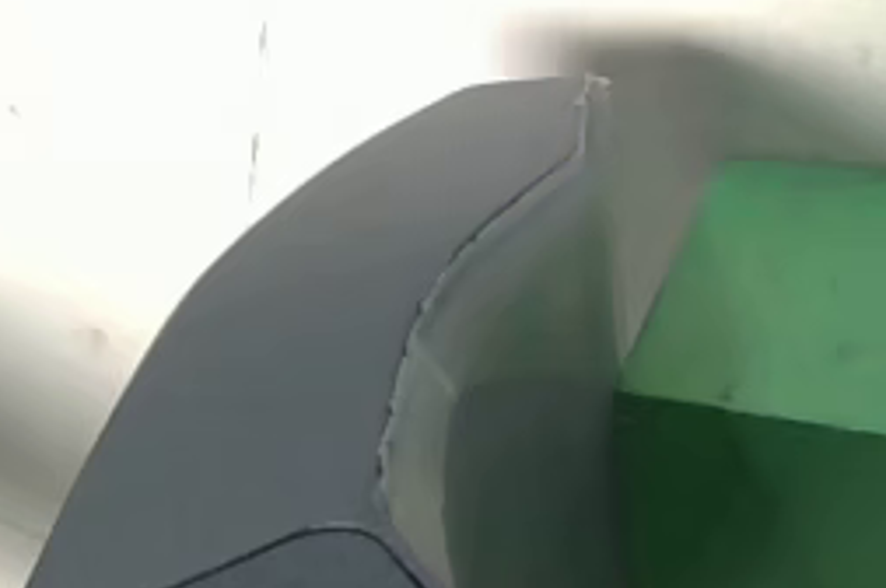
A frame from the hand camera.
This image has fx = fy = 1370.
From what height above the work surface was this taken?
12.6 cm.
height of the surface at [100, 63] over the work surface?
0.0 cm.
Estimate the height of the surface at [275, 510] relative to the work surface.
8.3 cm.
